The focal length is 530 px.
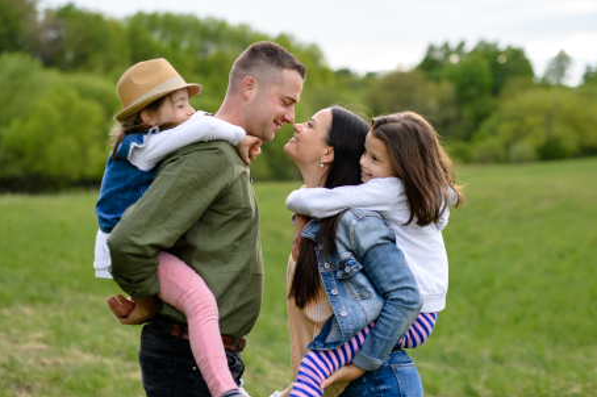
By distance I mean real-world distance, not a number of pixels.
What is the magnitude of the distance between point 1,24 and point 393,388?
66980mm

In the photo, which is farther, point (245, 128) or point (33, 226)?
point (33, 226)

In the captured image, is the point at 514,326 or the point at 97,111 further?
the point at 97,111

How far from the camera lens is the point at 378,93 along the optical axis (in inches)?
2747

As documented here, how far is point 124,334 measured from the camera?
9.00 meters

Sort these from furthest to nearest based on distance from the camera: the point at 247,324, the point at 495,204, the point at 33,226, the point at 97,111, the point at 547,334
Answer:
1. the point at 97,111
2. the point at 495,204
3. the point at 33,226
4. the point at 547,334
5. the point at 247,324

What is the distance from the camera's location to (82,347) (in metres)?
7.73

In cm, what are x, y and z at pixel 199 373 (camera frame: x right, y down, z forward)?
(-48, 84, 262)

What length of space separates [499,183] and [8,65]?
4197 cm

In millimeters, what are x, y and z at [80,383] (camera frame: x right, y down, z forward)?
(-2315, 1962, 5819)

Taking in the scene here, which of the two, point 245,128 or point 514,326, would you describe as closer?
point 245,128

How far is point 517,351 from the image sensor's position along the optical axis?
30.1ft

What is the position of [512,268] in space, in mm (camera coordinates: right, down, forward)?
(5990, 1964, 14972)

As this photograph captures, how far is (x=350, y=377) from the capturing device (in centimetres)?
252

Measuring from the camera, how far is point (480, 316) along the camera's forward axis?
1168 centimetres

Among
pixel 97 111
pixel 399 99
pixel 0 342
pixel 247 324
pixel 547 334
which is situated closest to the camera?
pixel 247 324

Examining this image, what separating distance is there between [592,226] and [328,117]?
737 inches

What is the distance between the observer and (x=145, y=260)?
235 cm

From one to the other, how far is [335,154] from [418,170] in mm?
503

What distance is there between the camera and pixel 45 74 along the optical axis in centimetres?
4900

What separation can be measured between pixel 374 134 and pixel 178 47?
72.1 m

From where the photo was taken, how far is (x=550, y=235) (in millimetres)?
18152

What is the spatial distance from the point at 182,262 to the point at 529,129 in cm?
7386
